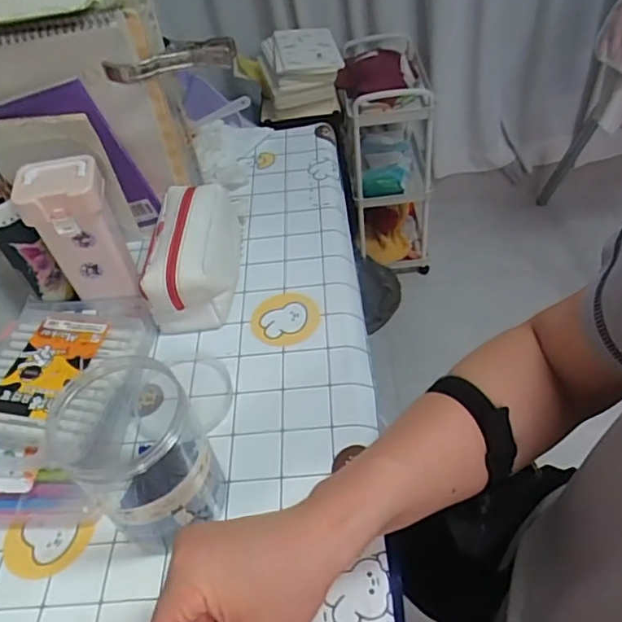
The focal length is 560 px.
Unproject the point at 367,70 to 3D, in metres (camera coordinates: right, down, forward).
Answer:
(0.148, -0.627, 1.458)

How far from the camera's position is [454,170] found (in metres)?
1.960

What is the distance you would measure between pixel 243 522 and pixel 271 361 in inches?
10.98

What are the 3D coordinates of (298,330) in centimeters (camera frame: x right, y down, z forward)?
(-1.5, 2.3, 64.6)

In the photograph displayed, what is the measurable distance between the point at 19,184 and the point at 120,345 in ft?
0.641

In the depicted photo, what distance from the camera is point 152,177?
28.47 inches

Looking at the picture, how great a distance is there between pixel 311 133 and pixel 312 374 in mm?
511

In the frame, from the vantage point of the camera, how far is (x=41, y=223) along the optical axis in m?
0.585

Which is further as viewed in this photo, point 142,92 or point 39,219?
point 142,92

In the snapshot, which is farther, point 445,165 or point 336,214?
point 445,165

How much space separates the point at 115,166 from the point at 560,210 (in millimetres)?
1678

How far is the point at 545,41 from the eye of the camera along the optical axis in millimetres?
1723

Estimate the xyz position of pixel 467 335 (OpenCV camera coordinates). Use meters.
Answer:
(0.548, 0.087, 1.948)

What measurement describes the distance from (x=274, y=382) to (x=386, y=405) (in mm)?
1261

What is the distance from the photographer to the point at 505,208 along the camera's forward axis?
6.463 ft

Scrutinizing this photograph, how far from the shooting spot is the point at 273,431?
1.822ft

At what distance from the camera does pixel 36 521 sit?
1.668 feet

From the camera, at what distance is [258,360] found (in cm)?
62.2

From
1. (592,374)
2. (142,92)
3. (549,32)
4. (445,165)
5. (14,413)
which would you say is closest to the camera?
(592,374)

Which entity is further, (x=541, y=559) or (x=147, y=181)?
(x=147, y=181)

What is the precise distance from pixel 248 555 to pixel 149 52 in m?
0.549

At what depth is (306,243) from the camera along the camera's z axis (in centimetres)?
74.9

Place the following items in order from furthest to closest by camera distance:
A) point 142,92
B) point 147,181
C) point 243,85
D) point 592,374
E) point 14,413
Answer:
point 243,85, point 147,181, point 142,92, point 14,413, point 592,374
